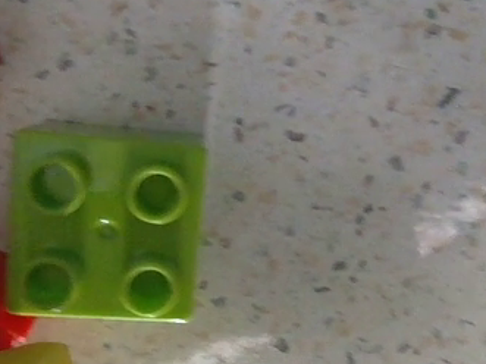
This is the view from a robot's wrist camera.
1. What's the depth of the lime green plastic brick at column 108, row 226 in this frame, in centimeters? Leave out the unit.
9.8
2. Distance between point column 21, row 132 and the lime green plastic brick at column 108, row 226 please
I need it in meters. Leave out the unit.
0.021
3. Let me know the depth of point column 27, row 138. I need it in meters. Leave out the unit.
0.095
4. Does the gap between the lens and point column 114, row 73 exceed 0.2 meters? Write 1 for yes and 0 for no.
0
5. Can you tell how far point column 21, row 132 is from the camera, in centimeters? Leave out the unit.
9.5
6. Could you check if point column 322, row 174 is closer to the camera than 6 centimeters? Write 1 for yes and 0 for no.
0
